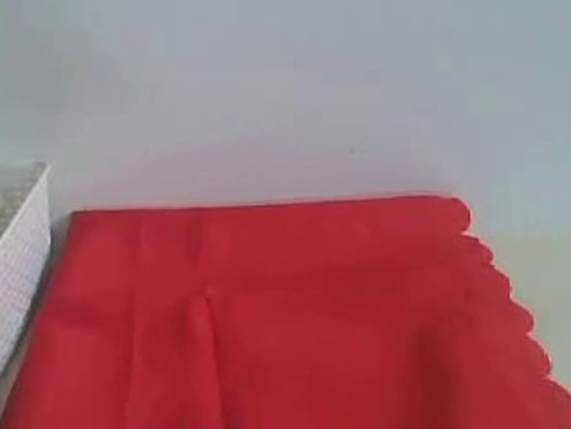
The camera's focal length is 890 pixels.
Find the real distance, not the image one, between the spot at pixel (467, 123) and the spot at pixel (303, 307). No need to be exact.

The straight-line distance between the spot at pixel (467, 123) and the spot at pixel (303, 307) is 20 centimeters.

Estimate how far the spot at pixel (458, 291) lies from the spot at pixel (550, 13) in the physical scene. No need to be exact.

The spot at pixel (550, 13) and the spot at pixel (458, 291) sit about 21 centimeters from each other.

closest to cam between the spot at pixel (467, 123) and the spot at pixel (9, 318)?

Between the spot at pixel (467, 123) and the spot at pixel (9, 318), the one more in the foreground is the spot at pixel (9, 318).

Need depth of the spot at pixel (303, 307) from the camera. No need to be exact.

The range from the camera to the spot at pixel (303, 307) is 61 centimeters.

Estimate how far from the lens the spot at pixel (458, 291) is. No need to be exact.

Looking through the camera, the spot at pixel (458, 291) is about 62 centimeters away.

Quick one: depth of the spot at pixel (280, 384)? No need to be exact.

The depth of the spot at pixel (280, 384) is 53 centimeters.

